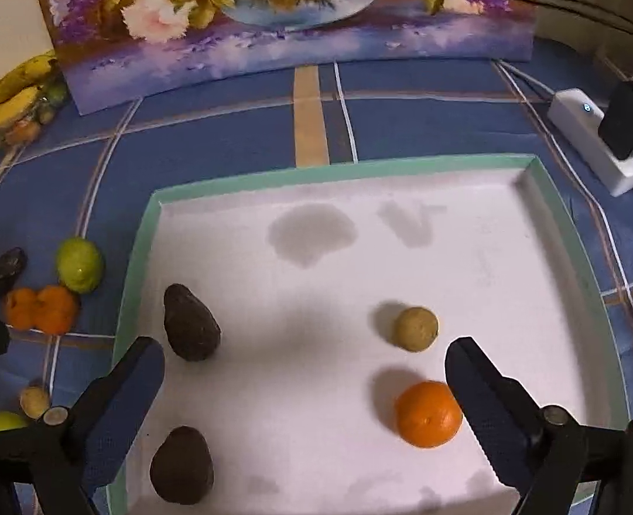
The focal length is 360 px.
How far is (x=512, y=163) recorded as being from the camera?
23.1 centimetres

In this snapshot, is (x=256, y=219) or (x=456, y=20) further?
(x=456, y=20)

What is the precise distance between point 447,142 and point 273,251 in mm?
171

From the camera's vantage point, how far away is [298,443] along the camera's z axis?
17.7cm

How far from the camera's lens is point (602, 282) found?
20.1 centimetres

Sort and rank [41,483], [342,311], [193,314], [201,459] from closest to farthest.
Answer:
[41,483], [201,459], [193,314], [342,311]

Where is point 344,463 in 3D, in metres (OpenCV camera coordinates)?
(0.016, 0.110, 0.170)

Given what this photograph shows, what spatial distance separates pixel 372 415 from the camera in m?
0.181

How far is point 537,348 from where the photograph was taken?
187 millimetres

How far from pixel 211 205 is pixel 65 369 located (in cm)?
16.8

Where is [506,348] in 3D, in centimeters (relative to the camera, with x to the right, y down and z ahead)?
(11.4, 5.6, 19.0)

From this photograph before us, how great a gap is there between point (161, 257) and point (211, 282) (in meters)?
0.045

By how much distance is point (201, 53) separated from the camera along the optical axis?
13.23 inches

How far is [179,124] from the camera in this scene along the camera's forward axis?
322 millimetres

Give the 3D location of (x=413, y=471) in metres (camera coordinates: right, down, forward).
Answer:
(0.052, 0.115, 0.163)

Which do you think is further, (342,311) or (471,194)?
(471,194)

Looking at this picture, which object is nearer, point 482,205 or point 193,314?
point 193,314

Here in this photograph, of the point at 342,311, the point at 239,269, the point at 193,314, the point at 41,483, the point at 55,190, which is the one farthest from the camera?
the point at 55,190

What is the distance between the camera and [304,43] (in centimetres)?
33.6

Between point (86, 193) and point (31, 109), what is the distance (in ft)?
0.693

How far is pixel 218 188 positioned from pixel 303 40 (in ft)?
0.695

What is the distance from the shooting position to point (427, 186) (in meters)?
0.248

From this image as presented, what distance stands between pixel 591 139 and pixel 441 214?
182mm
